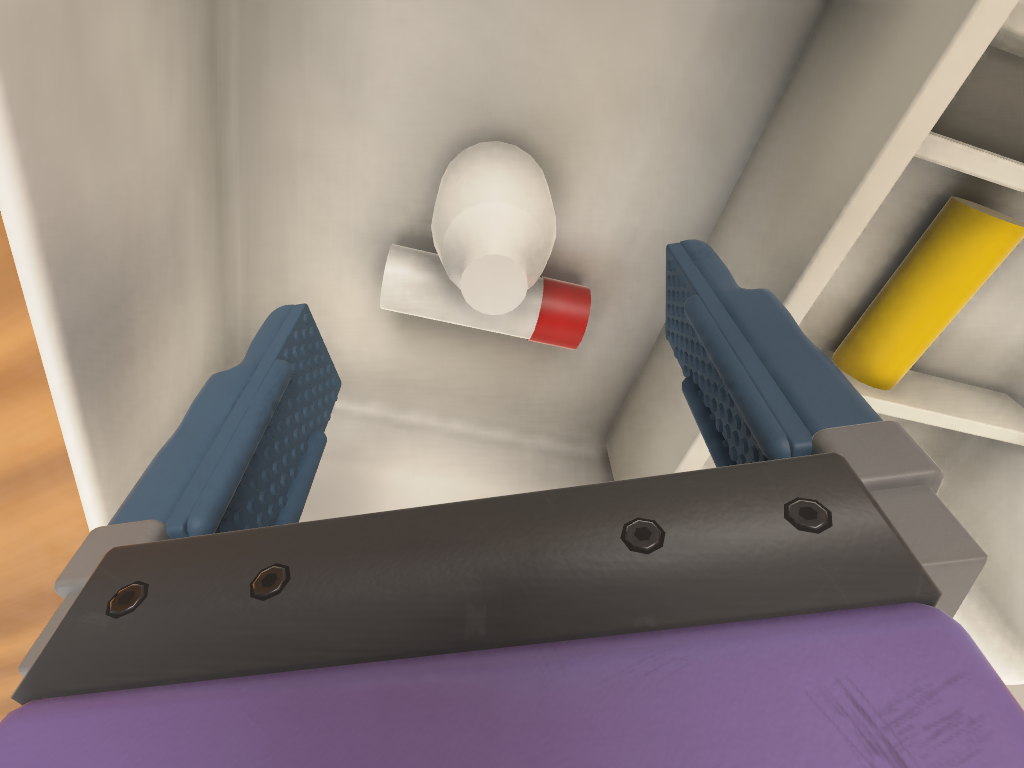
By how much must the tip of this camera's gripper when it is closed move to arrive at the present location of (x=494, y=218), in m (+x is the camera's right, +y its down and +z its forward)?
(0.001, -0.023, -0.017)

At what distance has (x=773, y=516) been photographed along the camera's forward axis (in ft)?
0.197

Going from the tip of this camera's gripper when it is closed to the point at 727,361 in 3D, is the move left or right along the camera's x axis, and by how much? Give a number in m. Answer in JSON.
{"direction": "right", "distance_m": 0.045}

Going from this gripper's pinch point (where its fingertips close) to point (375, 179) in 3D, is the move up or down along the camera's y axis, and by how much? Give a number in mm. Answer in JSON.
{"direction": "up", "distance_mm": 48}

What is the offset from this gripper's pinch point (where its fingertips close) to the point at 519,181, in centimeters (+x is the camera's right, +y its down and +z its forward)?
(0.8, -3.5, -0.7)

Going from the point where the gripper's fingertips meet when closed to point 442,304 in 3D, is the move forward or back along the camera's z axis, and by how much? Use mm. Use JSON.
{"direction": "forward", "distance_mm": 29}

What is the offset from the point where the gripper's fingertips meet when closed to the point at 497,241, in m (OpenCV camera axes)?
(0.002, -0.016, -0.020)

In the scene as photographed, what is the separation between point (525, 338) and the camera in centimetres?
19.7

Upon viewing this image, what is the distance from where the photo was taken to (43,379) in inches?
9.15

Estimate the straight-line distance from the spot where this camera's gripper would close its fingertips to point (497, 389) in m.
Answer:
0.081

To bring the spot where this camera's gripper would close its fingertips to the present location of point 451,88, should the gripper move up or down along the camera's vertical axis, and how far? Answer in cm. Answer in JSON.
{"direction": "up", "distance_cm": 6.9}

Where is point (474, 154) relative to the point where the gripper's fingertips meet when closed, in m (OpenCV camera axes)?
(-0.005, -0.049, 0.008)

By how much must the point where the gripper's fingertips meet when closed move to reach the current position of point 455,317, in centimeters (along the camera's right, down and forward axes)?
(-1.3, -0.4, 3.3)

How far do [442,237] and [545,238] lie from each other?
0.027 meters

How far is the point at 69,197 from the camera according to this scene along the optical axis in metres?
0.105

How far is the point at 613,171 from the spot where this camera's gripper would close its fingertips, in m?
0.069

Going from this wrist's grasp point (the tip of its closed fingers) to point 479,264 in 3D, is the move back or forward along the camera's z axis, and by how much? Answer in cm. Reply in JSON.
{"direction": "back", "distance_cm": 2.5}

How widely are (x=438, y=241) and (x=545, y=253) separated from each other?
2.9cm

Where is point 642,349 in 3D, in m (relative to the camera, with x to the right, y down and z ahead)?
(0.052, -0.014, 0.220)

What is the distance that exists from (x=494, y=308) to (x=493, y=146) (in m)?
0.060
